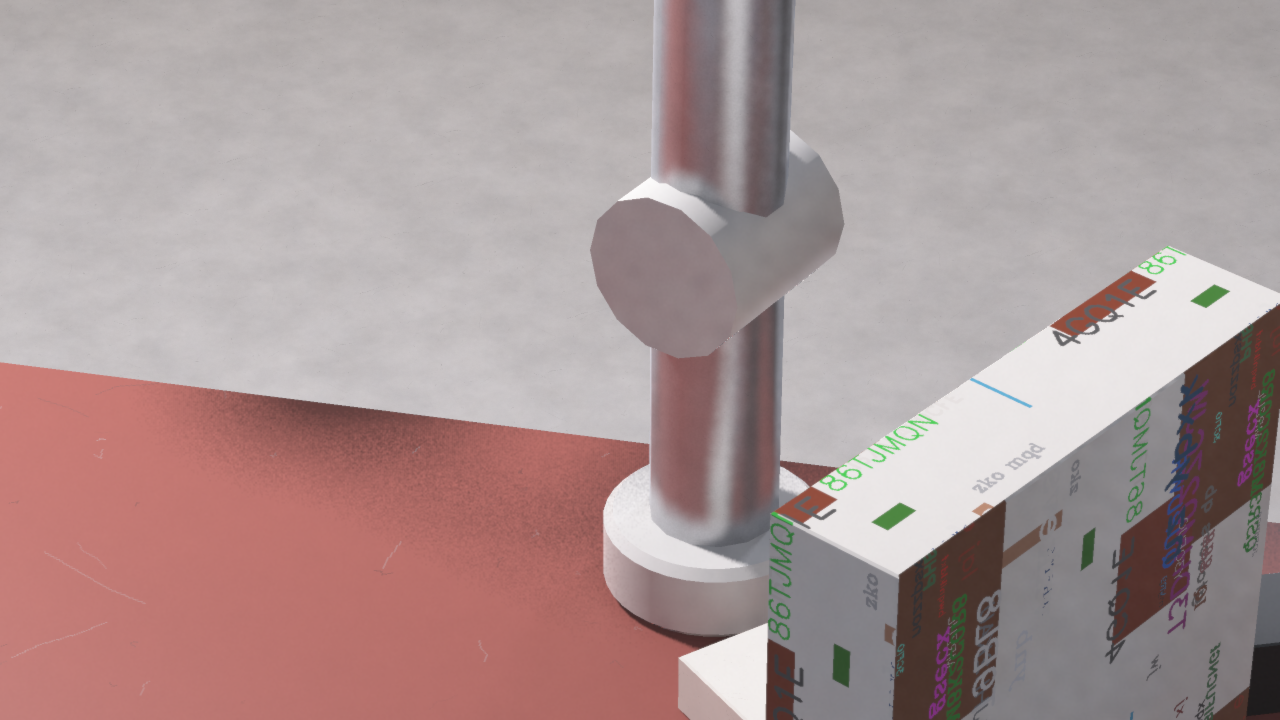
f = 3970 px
### Depth estimate for pixel x=821, y=330, please. (Unit: metres) Use a full sentence.
In camera coordinates, pixel x=821, y=330 has a depth of 3.58 metres.

### Say how far pixel x=1239, y=86 is from pixel x=746, y=537. (Unit: metres) Use a full sentence.
The distance separating pixel x=1239, y=86 and pixel x=746, y=537 is roughly 2.40 metres.

### For this image, determine the depth of pixel x=986, y=17. (Unit: metres) Use a full sentence.
Pixel x=986, y=17 sits 4.08 metres from the camera.

### Which has more distance from the camera: pixel x=789, y=335 or pixel x=834, y=608? Use a full sentence.
From the camera's viewpoint, the farther of pixel x=834, y=608 and pixel x=789, y=335 is pixel x=789, y=335.

### What's the camera depth reading for pixel x=1239, y=86? (Unit: metres) Use a full sentence.
The distance from the camera to pixel x=1239, y=86 comes out to 3.96 metres.

### Distance of pixel x=452, y=3 relative to pixel x=821, y=330? (Unit: metres) Use a full sentence.
The direct distance between pixel x=821, y=330 and pixel x=452, y=3 works out to 0.71 metres.

### From the camera's point of view, which is nearer: pixel x=746, y=537 or pixel x=452, y=3? Use a full sentence.
In the depth comparison of pixel x=746, y=537 and pixel x=452, y=3, the closer one is pixel x=746, y=537.

